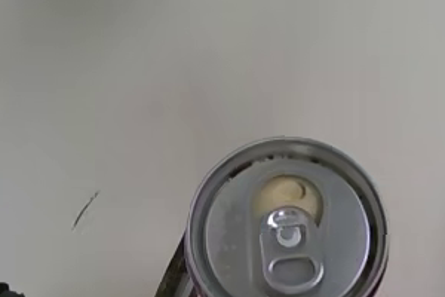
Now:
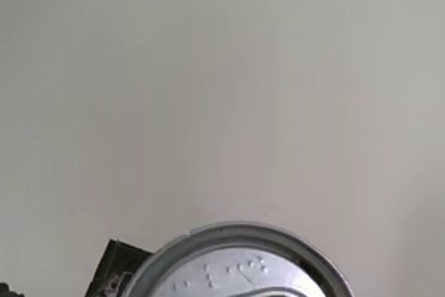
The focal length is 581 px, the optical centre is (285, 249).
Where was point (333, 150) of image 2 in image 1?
[395, 140]
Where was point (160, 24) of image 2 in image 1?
[244, 33]
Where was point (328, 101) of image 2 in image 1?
[392, 96]
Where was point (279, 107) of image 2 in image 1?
[347, 102]
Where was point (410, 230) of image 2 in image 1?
out of view
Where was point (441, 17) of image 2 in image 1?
out of view
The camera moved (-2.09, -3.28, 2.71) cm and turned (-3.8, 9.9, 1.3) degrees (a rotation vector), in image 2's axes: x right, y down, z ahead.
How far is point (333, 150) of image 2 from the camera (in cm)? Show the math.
Same point in image 1: (395, 140)
Lens distortion: small
Without the rotation = (395, 140) rotated by (3.8, -9.9, -1.3) degrees = (291, 100)
Shift in y = 100 - 150 = -50 px
Pixels from centre = 100 - 249 = -149 px
Depth = (focal length * move down - pixels from centre * move ahead) / shift = (581 * (-3.28) - (-149) * 2.71) / (-50) = (-1905.68 - (-403.79)) / (-50) = -1501.89 / (-50) = 30.0 cm
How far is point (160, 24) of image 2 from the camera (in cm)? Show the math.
Same point in image 1: (244, 33)
Lens distortion: small
Without the rotation = (244, 33) rotated by (3.8, -9.9, -1.3) degrees = (132, -17)
Shift in y = -17 - 24 = -41 px
Pixels from centre = -17 - 249 = -266 px
Depth = (focal length * move down - pixels from centre * move ahead) / shift = (581 * (-3.28) - (-266) * 2.71) / (-41) = (-1905.68 - (-720.86)) / (-41) = -1184.82 / (-41) = 28.9 cm
